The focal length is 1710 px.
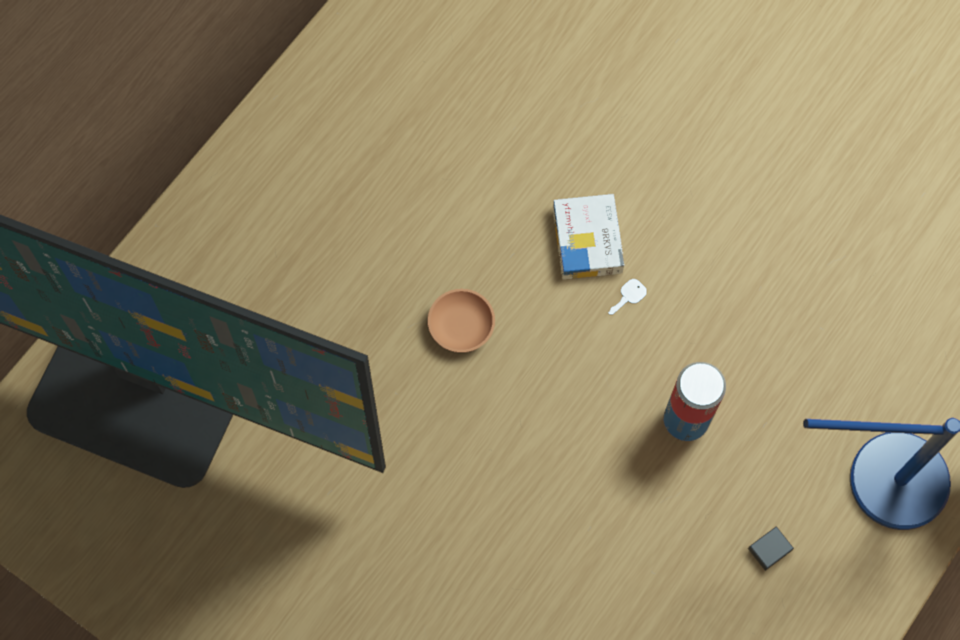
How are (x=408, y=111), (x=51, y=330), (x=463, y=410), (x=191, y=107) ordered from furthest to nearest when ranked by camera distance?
1. (x=191, y=107)
2. (x=408, y=111)
3. (x=463, y=410)
4. (x=51, y=330)

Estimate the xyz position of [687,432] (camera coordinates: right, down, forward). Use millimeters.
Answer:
(231, 125, 1900)

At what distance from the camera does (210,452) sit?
1.916m

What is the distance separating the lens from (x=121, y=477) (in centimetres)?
191.6

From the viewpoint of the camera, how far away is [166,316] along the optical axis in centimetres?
158.5

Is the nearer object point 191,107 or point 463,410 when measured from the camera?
point 463,410

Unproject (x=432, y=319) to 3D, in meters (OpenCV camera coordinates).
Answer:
(-0.055, -0.001, 1.967)

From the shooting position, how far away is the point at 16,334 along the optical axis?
266.2 centimetres

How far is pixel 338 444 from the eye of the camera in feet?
5.860

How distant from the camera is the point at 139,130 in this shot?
9.130ft

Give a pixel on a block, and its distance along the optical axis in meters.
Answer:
[770, 548], 1.880 meters

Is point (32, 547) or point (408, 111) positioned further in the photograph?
point (408, 111)

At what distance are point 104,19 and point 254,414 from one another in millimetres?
1265

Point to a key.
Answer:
(630,294)

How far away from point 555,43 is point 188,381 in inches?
25.67

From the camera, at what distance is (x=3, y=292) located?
174.4cm

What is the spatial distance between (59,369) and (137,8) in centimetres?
108.3

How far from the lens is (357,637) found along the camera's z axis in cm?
185.8

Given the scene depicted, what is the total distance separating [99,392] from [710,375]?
688 millimetres
